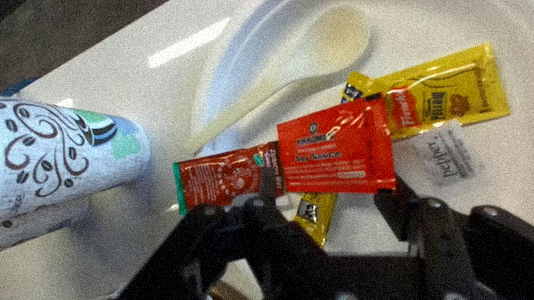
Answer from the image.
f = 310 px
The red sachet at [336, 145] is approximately 0.047 metres in width.
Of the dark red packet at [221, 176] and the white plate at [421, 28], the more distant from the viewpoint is the dark red packet.
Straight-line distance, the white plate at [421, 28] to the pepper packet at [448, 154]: 0.070 metres.
